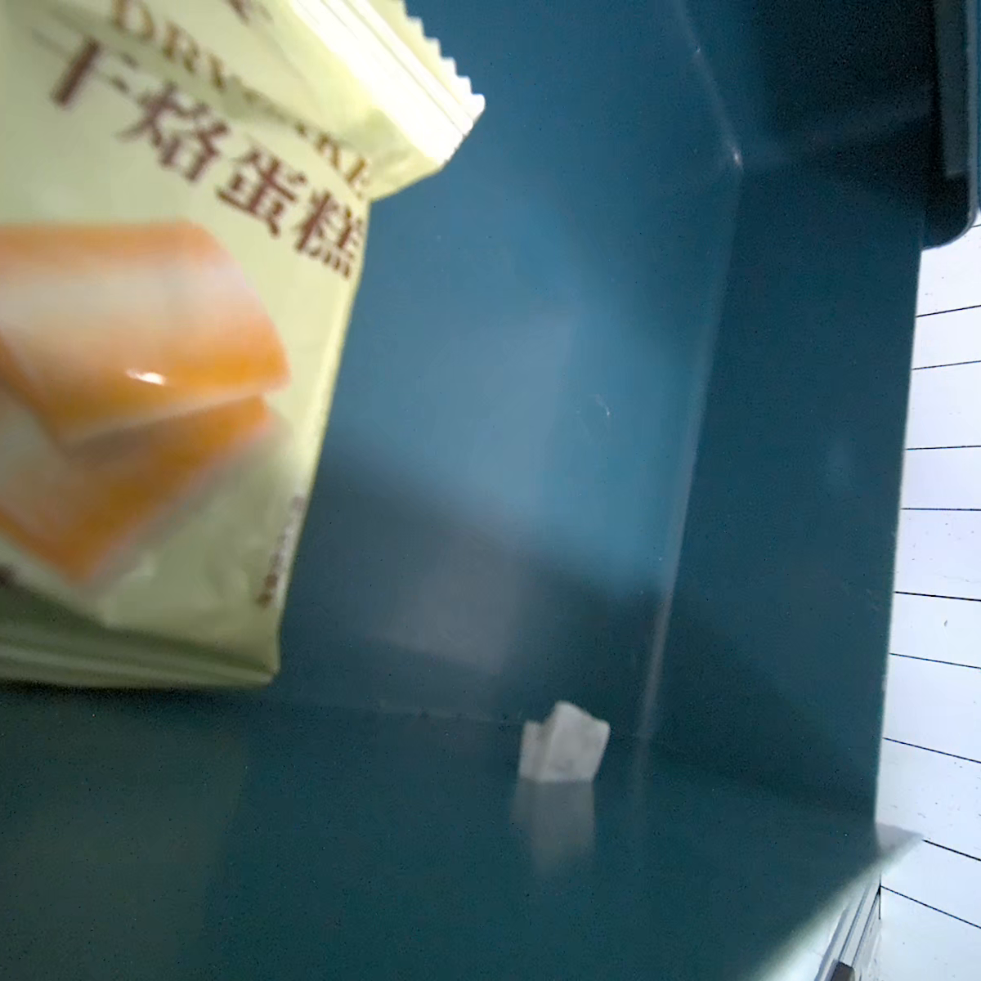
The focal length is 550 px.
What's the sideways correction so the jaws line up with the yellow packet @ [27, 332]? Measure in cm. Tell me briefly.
About 4.6 centimeters to the left.
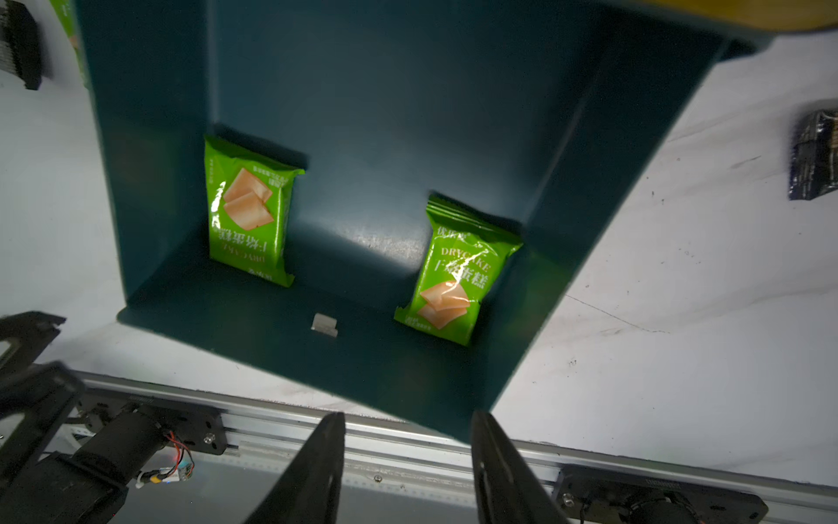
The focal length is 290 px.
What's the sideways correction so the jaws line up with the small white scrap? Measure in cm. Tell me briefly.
About 6.0 centimeters to the left.
